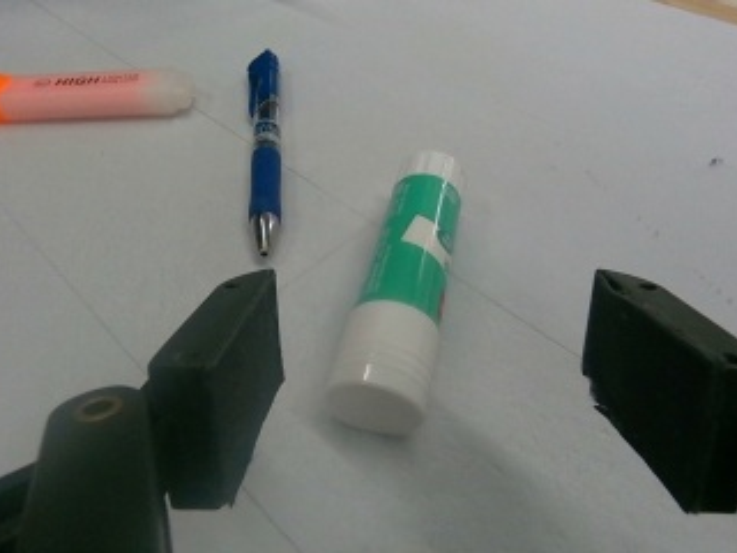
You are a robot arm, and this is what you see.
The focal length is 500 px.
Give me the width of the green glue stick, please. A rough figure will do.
2 centimetres

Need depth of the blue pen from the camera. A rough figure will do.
25 centimetres

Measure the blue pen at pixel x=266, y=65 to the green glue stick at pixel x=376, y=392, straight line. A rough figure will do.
19 centimetres

